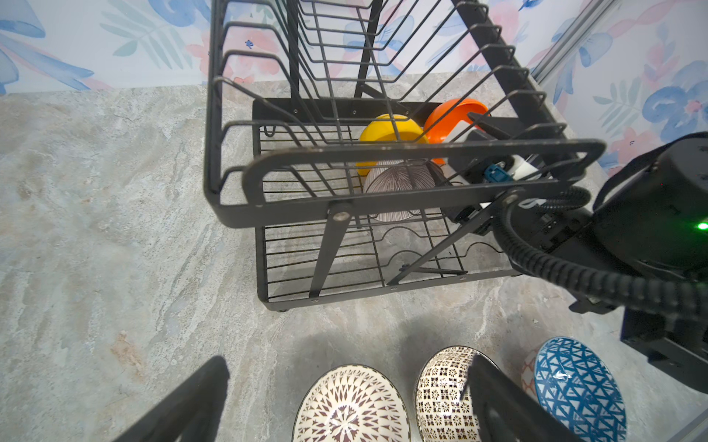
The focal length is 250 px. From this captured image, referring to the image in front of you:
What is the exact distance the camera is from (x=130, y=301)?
0.29m

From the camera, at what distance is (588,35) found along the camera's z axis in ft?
1.93

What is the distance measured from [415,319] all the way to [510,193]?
24.5cm

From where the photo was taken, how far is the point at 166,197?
351 millimetres

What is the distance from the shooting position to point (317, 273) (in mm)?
196

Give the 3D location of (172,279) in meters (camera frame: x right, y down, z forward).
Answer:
(-0.221, 0.062, 0.311)

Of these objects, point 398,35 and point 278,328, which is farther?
point 398,35

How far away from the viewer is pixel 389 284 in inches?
12.23

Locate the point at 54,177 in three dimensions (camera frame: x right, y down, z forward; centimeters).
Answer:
(-39.7, -6.3, 33.3)

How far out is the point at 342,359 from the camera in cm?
31.2

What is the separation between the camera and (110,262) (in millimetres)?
306

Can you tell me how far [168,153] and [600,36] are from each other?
3.048 ft

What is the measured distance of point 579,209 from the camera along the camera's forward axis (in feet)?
0.68

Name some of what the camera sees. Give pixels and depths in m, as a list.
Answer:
- lattice bowl (350, 405): 0.283 m

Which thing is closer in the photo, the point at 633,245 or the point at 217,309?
the point at 633,245

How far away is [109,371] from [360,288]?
0.29 meters

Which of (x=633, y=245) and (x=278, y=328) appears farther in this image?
(x=278, y=328)

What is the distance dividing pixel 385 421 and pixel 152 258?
0.34 m
